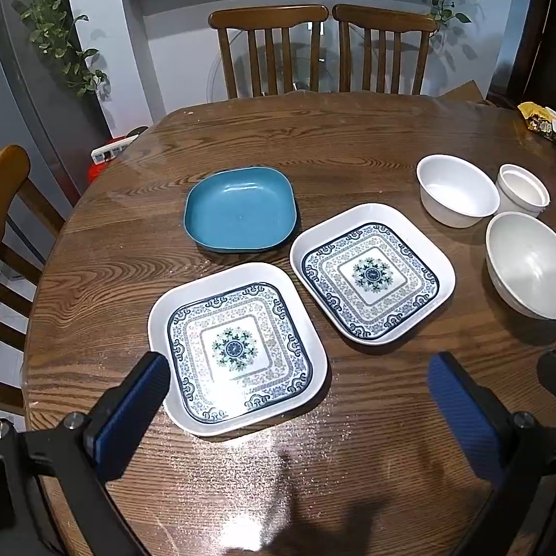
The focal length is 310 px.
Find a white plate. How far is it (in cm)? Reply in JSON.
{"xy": [369, 268], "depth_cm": 31.5}
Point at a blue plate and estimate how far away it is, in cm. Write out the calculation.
Pixel: (244, 209)
Endpoints: (184, 215), (295, 205)
Size in pixels = √((295 - 184)² + (215 - 205)²) = 111 px
True size ≈ 12.8 cm
Depth = focal length · true size / size in pixels = 310 · 12.8 / 111 = 35.7 cm
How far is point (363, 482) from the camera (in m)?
0.20
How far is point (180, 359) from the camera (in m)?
0.26
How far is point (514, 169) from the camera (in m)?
0.34
